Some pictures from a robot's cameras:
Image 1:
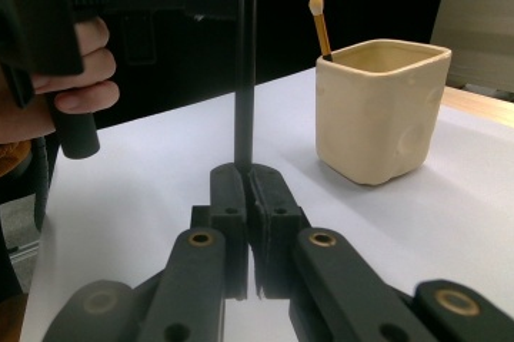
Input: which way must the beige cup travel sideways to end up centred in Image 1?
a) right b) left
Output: b) left
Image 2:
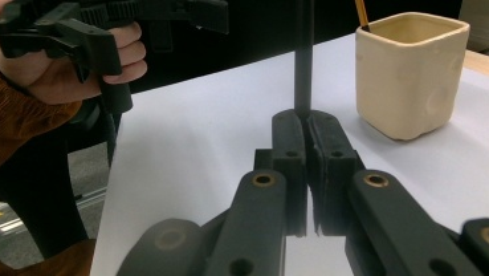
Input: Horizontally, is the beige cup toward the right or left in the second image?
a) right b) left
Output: a) right
